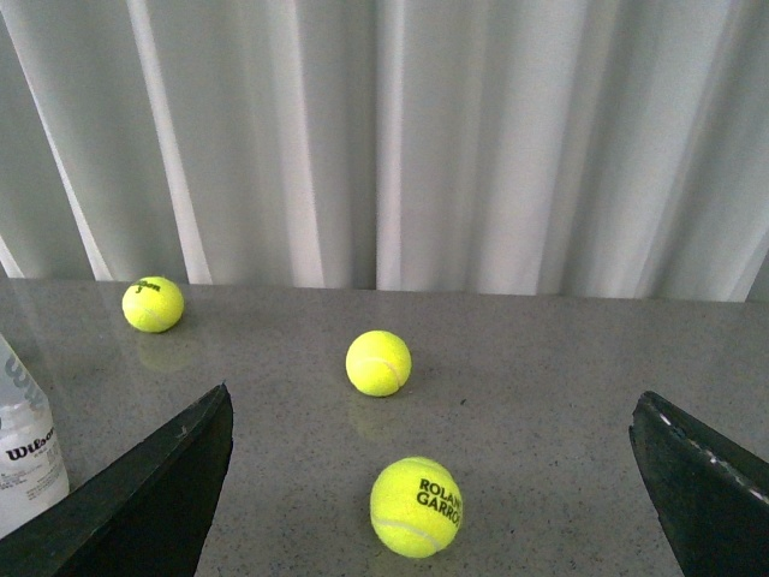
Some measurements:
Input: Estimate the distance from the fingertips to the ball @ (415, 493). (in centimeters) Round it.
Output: approx 26 centimeters
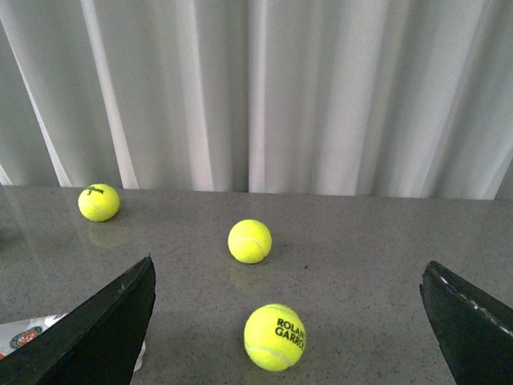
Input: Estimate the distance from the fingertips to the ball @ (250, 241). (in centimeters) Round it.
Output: approx 38 centimeters
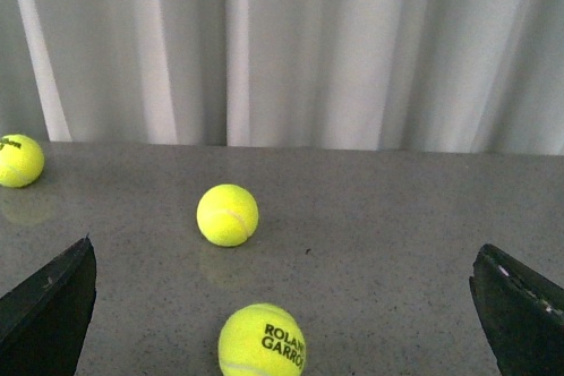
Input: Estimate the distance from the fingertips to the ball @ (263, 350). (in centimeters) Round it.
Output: approx 26 centimeters
